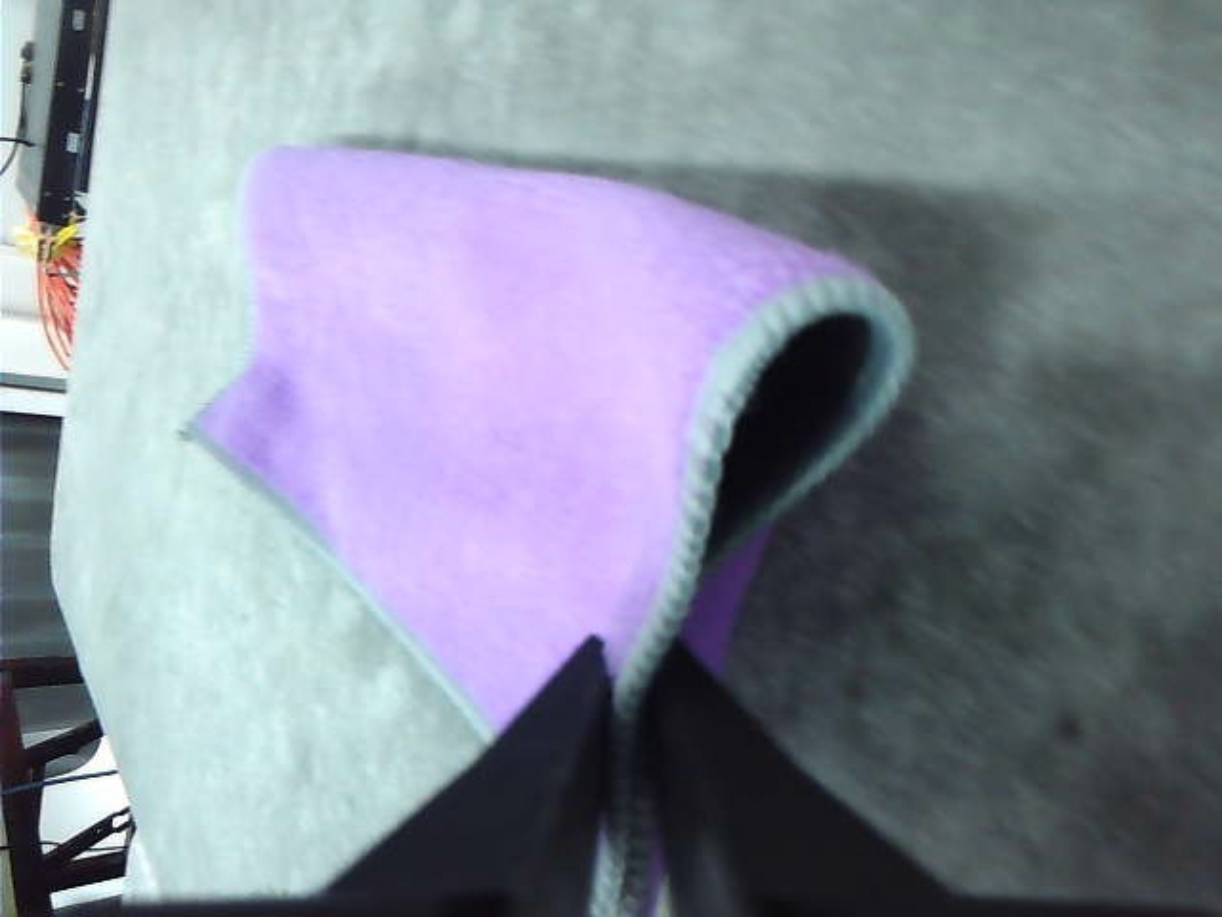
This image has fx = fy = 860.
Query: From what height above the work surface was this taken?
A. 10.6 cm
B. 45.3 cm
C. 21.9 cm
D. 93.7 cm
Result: A
